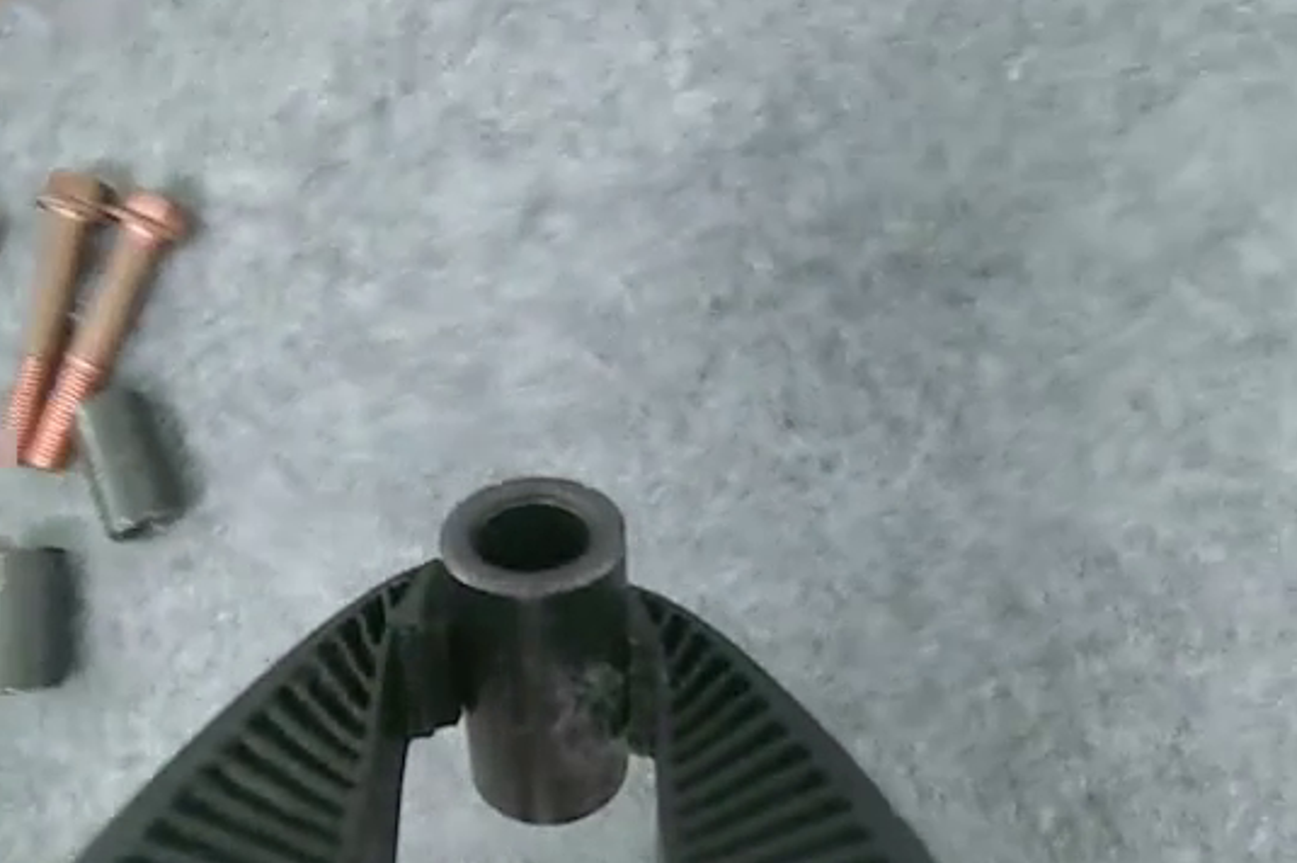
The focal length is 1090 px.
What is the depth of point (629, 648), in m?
0.122
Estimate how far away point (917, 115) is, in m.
0.263
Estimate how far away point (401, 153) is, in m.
0.279
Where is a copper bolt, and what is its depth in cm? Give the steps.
Position in the image: (151, 221)
Edges: (25, 454), (159, 194)
Size in pixels = √((159 − 25)² + (454 − 194)²) = 292 px
Real size ≈ 7.4 cm
Depth = focal length × real size / size in pixels = 1090 × 7.4 / 292 = 27.6 cm
